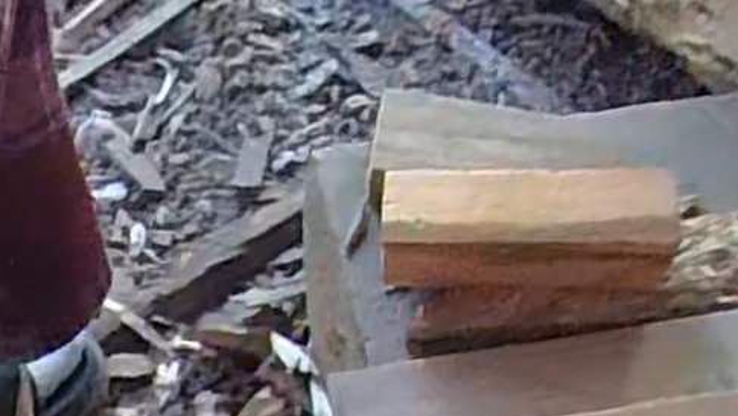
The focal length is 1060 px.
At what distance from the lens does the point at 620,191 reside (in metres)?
0.446

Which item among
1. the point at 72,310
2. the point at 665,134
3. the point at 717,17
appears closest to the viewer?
the point at 72,310

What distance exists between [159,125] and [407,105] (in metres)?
0.260

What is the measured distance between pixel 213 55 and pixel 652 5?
29.0cm

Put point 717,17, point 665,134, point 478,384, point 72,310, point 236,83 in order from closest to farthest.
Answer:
point 72,310, point 478,384, point 665,134, point 717,17, point 236,83

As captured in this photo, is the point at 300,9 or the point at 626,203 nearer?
the point at 626,203

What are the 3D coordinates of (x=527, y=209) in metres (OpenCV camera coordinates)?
(0.065, 0.001, 0.444)

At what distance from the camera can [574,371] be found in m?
0.464

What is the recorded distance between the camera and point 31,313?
1.356ft

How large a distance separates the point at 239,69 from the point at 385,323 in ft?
0.956

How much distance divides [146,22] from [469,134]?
13.39 inches

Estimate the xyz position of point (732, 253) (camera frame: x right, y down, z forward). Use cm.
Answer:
(16.4, 2.1, 49.0)

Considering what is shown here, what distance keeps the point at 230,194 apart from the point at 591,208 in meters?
0.295

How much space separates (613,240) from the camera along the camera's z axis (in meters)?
0.448

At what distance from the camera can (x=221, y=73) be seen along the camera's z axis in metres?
0.726

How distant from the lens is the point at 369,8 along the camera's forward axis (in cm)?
76.3

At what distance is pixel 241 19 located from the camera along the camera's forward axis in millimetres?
750

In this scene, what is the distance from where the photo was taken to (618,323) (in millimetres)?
477

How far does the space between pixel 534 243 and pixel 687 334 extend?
3.23 inches

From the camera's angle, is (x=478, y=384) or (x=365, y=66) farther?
(x=365, y=66)

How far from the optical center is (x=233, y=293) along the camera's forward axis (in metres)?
0.628

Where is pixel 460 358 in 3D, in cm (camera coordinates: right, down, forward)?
(3.9, 6.5, 46.3)

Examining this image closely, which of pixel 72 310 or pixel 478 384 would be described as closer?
pixel 72 310
